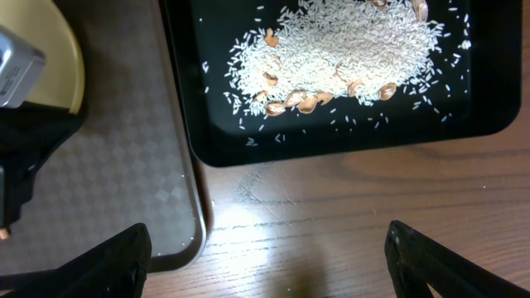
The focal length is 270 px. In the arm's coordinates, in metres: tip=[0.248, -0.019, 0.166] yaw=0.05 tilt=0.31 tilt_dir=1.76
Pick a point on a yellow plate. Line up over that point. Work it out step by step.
Yellow plate: pixel (31, 17)
Spot straight below the gripper: (270, 164)
Error right in the picture ~ -0.235 m
Error up in the picture ~ 0.138 m
Picture right, in the arm's axes = (cos(yaw), sin(yaw)) = (cos(0.05), sin(0.05)) = (0.999, 0.050)
Picture up, in the arm's axes = (-sin(yaw), cos(yaw)) = (-0.050, 0.999)
Move = error right * picture right + error up * picture up = -0.235 * (0.999, 0.050) + 0.138 * (-0.050, 0.999) = (-0.242, 0.126) m
Target = tip + move = (0.248, -0.019) + (-0.242, 0.126) = (0.006, 0.107) m
Length of the move = sqrt((-0.242)**2 + 0.126**2) = 0.273 m
Lined up before moving (within 0.02 m)? 0.273 >= 0.02, so no
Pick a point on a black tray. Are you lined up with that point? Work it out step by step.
Black tray: pixel (483, 108)
Spot straight below the gripper: (270, 164)
Error right in the picture ~ 0.198 m
Error up in the picture ~ 0.052 m
Picture right, in the arm's axes = (cos(yaw), sin(yaw)) = (cos(0.05), sin(0.05)) = (0.999, 0.050)
Picture up, in the arm's axes = (-sin(yaw), cos(yaw)) = (-0.050, 0.999)
Move = error right * picture right + error up * picture up = 0.198 * (0.999, 0.050) + 0.052 * (-0.050, 0.999) = (0.195, 0.062) m
Target = tip + move = (0.248, -0.019) + (0.195, 0.062) = (0.443, 0.043) m
Length of the move = sqrt(0.195**2 + 0.062**2) = 0.205 m
Lined up (within 0.02 m)? 0.205 >= 0.02, so no
